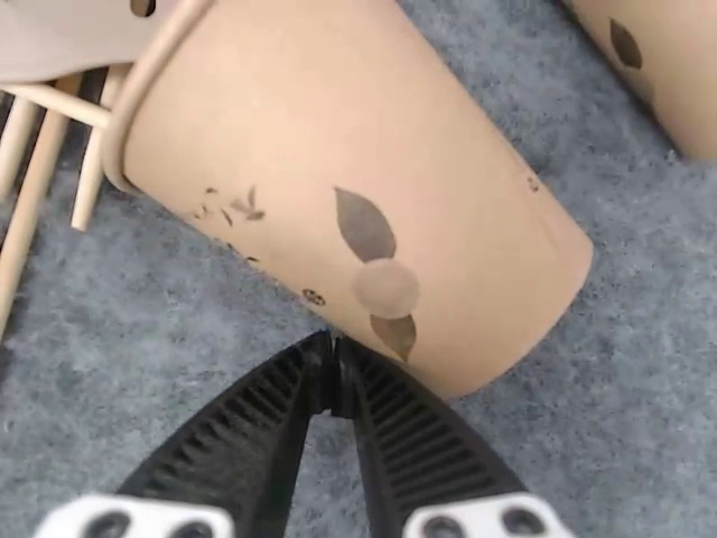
[request] Estimate how far from the lens the paper cup near (346, 179) is.
Options: 0.032 metres | 0.096 metres | 0.056 metres | 0.166 metres
[reply] 0.096 metres
[request] how far is it the point at (37, 179) to the paper cup near (346, 179)
Options: 0.201 metres | 0.096 metres | 0.046 metres
[reply] 0.096 metres
[request] How distant is the point at (466, 308) from the point at (578, 474)?
Options: 0.046 metres | 0.128 metres | 0.077 metres | 0.028 metres
[reply] 0.077 metres
[request] What's the distance from my viewpoint to the point at (623, 507)?
Options: 0.148 metres | 0.103 metres | 0.303 metres | 0.211 metres
[reply] 0.148 metres
[request] is the point at (179, 201) more distant from the lens than the point at (37, 179)
Options: No | Yes
[reply] No
[request] Compute the depth of the point at (578, 474) in camera coordinates.
Options: 0.148 metres | 0.044 metres | 0.080 metres
[reply] 0.148 metres
[request] Give the range difference of the point at (602, 246) relative to the point at (466, 308).
Options: 0.054 metres | 0.076 metres
[reply] 0.054 metres
[request] From the camera, how far is the point at (7, 99)?
Options: 0.309 metres | 0.142 metres
[reply] 0.142 metres
